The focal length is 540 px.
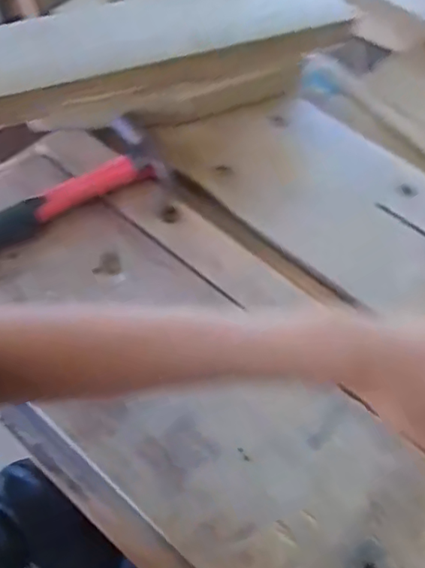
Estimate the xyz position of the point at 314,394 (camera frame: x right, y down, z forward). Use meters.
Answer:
(0.089, 0.100, 0.479)

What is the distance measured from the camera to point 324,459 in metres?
0.45

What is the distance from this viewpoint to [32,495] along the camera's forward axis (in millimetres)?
607

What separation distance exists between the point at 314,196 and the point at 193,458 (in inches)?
12.64

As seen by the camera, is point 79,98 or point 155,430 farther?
point 79,98

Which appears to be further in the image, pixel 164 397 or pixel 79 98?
pixel 79 98

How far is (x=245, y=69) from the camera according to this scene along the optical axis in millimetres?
645

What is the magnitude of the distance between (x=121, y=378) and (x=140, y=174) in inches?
12.11

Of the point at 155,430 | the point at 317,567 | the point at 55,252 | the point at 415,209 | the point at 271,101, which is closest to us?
the point at 317,567

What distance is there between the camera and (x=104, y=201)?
23.00 inches

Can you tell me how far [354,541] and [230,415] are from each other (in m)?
0.14

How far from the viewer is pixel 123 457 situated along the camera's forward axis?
17.58 inches

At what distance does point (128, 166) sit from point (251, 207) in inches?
5.57

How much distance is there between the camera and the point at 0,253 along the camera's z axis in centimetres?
54.0

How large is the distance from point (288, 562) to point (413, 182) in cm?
43.3

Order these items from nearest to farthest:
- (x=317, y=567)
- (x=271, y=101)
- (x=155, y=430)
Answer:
1. (x=317, y=567)
2. (x=155, y=430)
3. (x=271, y=101)

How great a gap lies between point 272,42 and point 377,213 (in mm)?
225

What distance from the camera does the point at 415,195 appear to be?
0.63 metres

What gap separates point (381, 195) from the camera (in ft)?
2.02

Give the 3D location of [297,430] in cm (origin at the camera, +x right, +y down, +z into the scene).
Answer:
(7.3, 12.9, 46.5)

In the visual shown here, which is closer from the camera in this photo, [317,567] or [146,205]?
[317,567]

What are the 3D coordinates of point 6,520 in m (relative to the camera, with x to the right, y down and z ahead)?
(-0.236, 0.271, 0.576)

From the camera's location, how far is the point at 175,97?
0.63 m
